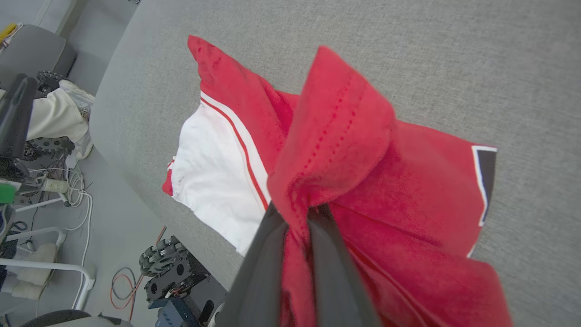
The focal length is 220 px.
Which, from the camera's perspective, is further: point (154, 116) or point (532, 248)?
point (154, 116)

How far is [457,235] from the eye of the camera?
0.424ft

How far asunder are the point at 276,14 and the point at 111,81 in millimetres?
379

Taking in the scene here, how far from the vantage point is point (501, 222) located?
0.12 metres

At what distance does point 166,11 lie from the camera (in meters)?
0.36

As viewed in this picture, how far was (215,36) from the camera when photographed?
282 mm

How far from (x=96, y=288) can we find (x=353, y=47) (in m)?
1.27

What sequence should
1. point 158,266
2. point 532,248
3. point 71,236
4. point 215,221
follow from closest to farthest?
point 532,248 → point 215,221 → point 158,266 → point 71,236

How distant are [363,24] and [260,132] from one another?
0.13m

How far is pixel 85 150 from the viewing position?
1.15m

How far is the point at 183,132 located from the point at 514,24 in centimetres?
29.0

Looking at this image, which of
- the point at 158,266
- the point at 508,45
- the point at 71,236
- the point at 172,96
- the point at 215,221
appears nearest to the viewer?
the point at 508,45

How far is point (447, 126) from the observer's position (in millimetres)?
146

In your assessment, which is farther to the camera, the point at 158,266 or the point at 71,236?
the point at 71,236

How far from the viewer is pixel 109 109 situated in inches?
16.19

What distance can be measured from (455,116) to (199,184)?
22.5 cm

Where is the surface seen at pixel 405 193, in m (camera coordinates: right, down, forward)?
(0.072, 0.019, 0.137)

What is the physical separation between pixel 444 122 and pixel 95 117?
580mm

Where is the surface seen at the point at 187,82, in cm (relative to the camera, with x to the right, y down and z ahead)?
(-13.3, -10.6, 29.2)

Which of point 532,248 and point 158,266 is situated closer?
point 532,248

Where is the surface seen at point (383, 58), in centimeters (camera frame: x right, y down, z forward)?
(7.5, -8.2, 17.5)

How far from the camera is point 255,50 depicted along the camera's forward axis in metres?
0.24

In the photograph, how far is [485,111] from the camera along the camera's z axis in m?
0.14
